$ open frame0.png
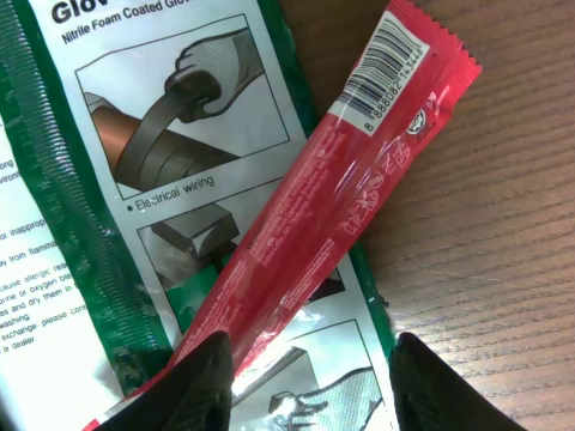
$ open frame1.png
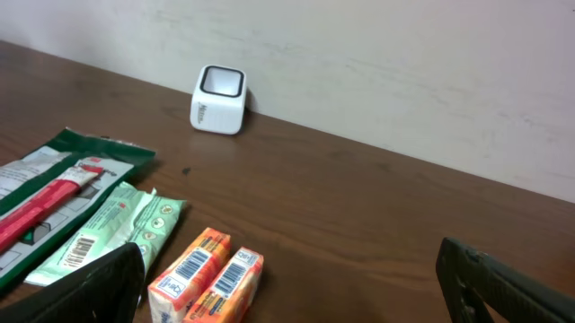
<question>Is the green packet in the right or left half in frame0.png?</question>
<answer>left</answer>
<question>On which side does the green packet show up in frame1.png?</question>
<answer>left</answer>
